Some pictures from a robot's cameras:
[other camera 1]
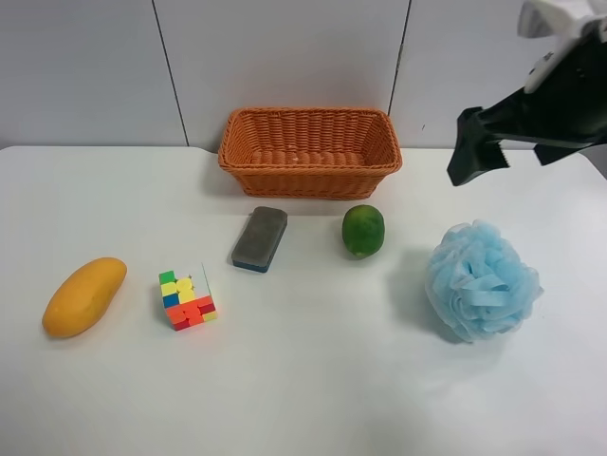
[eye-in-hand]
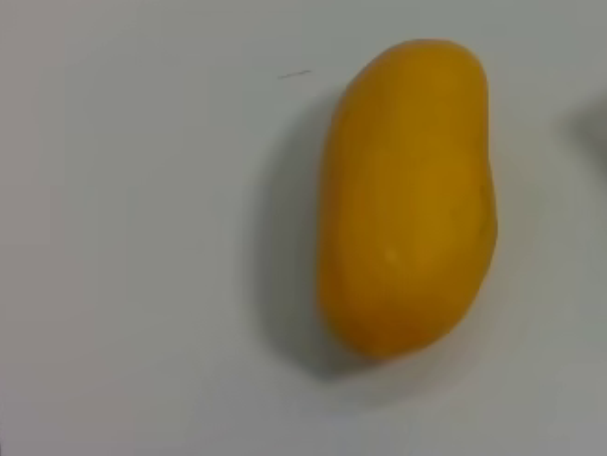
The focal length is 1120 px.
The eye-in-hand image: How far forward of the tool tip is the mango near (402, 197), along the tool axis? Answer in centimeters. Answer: approx. 16.0 cm
